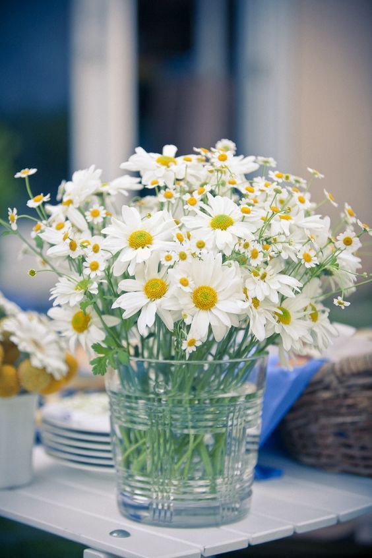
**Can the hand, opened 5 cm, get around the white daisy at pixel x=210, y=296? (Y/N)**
N

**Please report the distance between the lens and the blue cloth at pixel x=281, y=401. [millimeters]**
The blue cloth at pixel x=281, y=401 sits about 1235 mm away.

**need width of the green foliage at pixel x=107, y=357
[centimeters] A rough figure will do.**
3 cm

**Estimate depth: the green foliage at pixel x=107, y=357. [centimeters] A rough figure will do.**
Looks like 104 cm.

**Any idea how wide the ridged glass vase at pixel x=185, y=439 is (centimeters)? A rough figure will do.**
13 cm wide.

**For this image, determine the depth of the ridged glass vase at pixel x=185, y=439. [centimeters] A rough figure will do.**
It's roughly 106 cm from the lens.

